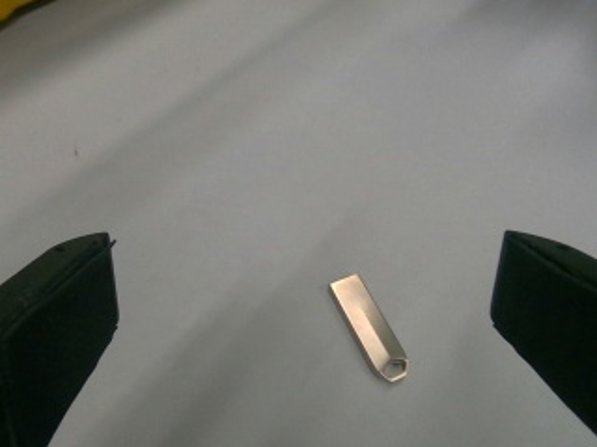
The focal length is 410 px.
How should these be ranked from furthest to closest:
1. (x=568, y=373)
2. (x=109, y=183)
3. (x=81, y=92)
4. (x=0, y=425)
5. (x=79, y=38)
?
(x=79, y=38) > (x=81, y=92) > (x=109, y=183) > (x=568, y=373) > (x=0, y=425)

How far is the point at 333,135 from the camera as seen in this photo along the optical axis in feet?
0.635

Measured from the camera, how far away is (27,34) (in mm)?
205

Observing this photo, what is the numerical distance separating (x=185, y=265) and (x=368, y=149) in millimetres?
99

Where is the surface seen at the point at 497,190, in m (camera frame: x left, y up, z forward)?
(-0.088, 0.015, 0.188)

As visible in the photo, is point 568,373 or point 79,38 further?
point 79,38

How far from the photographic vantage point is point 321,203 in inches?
6.78

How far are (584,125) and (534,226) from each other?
0.255ft

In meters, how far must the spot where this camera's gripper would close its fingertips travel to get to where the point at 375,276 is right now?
0.055

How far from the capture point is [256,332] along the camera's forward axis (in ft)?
0.459

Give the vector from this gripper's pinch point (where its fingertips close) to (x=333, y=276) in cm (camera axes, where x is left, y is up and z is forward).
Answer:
(-1.4, -1.3, 4.1)

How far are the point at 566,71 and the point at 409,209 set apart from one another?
0.476 ft

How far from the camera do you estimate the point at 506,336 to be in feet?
0.310

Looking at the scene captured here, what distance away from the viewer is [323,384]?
5.28 inches

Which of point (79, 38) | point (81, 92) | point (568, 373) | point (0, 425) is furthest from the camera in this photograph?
point (79, 38)

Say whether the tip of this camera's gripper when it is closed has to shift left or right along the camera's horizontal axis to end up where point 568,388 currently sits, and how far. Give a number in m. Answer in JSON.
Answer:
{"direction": "right", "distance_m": 0.051}

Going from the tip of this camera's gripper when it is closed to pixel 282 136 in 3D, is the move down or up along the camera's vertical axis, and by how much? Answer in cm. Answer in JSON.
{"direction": "up", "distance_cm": 4.8}

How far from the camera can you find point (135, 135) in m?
0.178

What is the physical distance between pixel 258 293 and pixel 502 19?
0.238 m

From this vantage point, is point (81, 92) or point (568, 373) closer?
point (568, 373)

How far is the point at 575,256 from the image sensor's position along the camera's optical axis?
0.082 meters

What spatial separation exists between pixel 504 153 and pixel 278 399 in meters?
0.155

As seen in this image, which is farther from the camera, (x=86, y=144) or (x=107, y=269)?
(x=86, y=144)

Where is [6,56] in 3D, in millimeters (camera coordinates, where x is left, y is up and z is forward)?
(150, 86, 194)

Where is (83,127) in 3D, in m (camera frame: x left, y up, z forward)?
(0.099, 0.044, 0.177)

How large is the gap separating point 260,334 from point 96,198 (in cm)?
8.7

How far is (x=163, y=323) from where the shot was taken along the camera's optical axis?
0.137m
